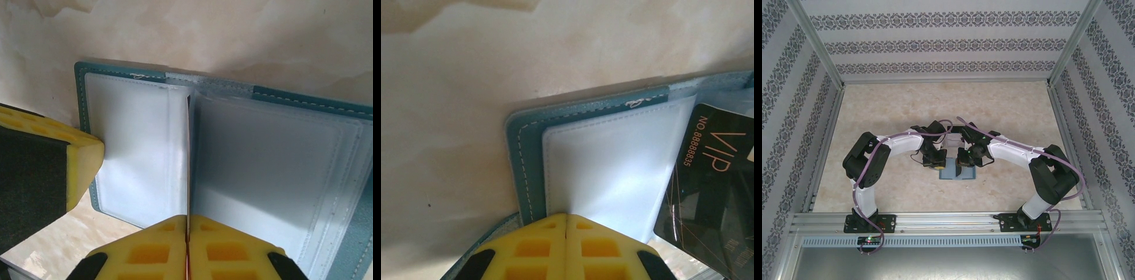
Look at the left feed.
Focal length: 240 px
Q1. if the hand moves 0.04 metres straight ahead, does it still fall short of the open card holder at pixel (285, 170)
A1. no

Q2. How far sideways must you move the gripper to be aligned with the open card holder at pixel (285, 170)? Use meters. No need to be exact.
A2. About 0.04 metres to the right, I think.

